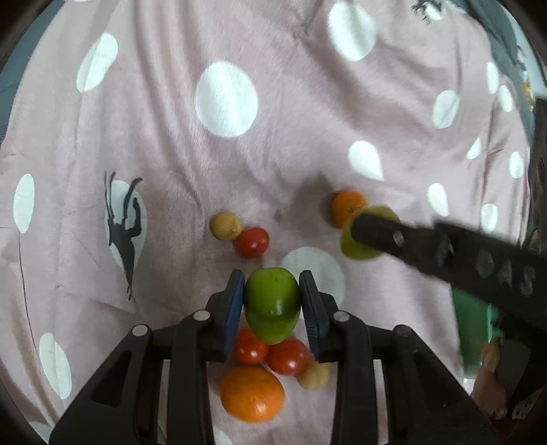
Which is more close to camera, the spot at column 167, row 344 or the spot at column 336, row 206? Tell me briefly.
It looks like the spot at column 167, row 344 is nearer.
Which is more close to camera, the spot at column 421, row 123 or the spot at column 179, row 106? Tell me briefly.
It looks like the spot at column 179, row 106 is nearer.
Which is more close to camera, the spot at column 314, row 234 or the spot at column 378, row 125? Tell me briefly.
It looks like the spot at column 314, row 234 is nearer.
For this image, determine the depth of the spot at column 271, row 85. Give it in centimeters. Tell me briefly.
That's 15.7 centimetres.
